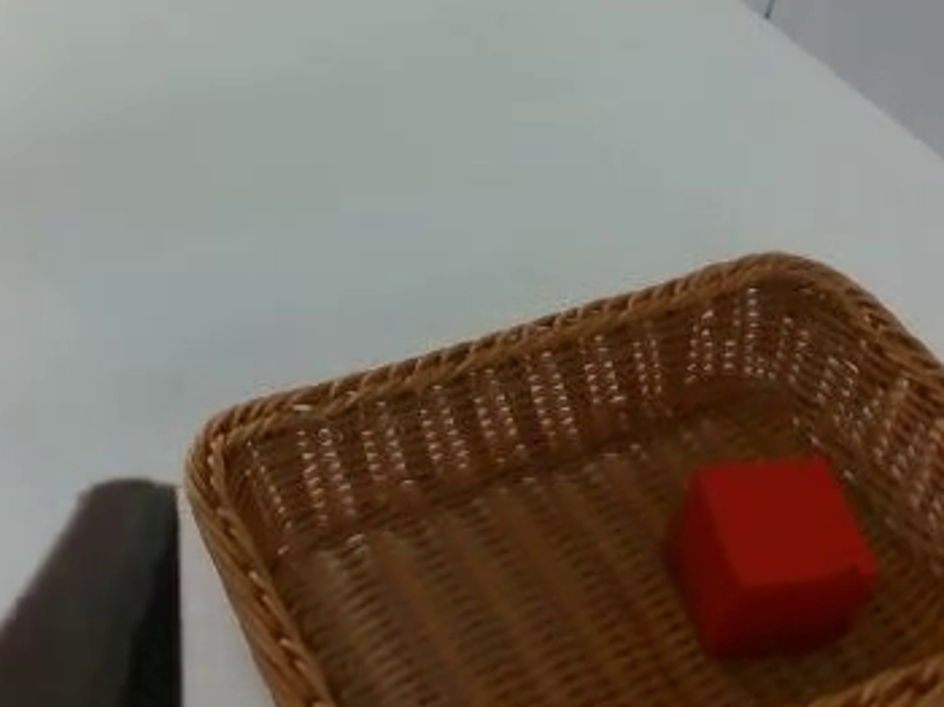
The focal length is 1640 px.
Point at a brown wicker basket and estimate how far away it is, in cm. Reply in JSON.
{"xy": [435, 530], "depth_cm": 63.1}
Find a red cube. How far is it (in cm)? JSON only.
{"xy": [772, 559], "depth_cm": 56.3}
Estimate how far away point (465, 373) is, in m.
0.63
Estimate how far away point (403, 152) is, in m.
0.83
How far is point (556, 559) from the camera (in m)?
0.62
